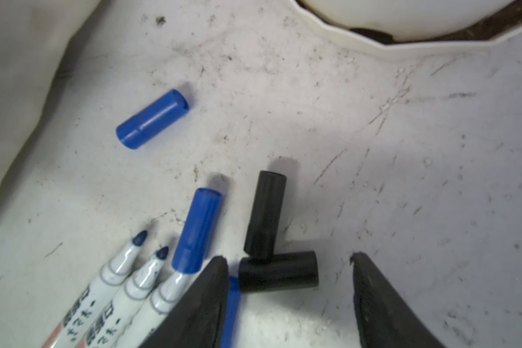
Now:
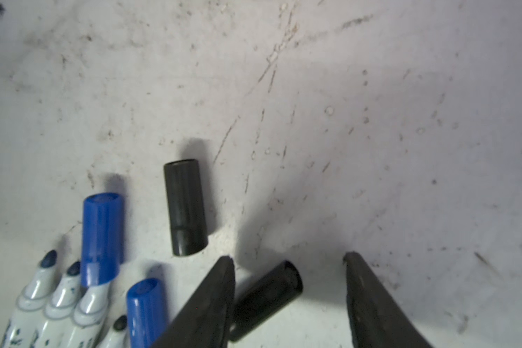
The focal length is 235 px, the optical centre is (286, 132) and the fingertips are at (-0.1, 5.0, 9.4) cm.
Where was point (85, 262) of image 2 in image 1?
[182, 249]
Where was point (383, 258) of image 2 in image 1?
[460, 310]
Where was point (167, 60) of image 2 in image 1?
[293, 90]
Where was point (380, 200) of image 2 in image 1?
[464, 252]
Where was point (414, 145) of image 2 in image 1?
[501, 209]
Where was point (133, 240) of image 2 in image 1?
[219, 239]
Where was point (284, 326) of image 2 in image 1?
out of view
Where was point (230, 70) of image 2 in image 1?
[345, 109]
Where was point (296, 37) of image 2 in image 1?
[408, 96]
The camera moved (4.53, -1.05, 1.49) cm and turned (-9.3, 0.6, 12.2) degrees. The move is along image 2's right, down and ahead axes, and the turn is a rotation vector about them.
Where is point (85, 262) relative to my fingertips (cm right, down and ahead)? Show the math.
In image 1: (182, 249)
Lens distortion: small
Without the rotation = (182, 249) rotated by (9.3, -0.6, -12.2) degrees = (208, 223)
Disparity in x = 208 - 85 = 123 px
Pixels from centre = 208 - 286 = -78 px
Depth = (focal length * move right - pixels from centre * move ahead) / disparity = (235 * 4.53 - (-78) * 1.49) / 123 = (1064.55 - (-116.22)) / 123 = 1180.77 / 123 = 9.6 cm
Right of the camera: about -8.2 cm
Down from the camera: about 5.0 cm
Offset = (right, down, depth) - fingertips = (-8.2, 5.0, 9.6) - (-0.1, 5.0, 9.4) = (-8.1, 0.0, 0.2) cm
Between the fingers? no
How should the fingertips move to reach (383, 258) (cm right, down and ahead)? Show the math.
In image 1: (460, 310)
Lens distortion: small
Without the rotation = (460, 310) rotated by (9.3, -0.6, -12.2) degrees = (468, 220)
Disparity in x = 468 - 383 = 85 px
Pixels from centre = 468 - 286 = 182 px
Depth = (focal length * move right - pixels from centre * move ahead) / disparity = (235 * 4.53 - 182 * 1.49) / 85 = (1064.55 - 271.18) / 85 = 793.37 / 85 = 9.3 cm
Right of the camera: about 3.8 cm
Down from the camera: about 4.7 cm
Offset = (right, down, depth) - fingertips = (3.8, 4.7, 9.3) - (-0.1, 5.0, 9.4) = (3.9, -0.3, -0.1) cm
Between the fingers? maybe
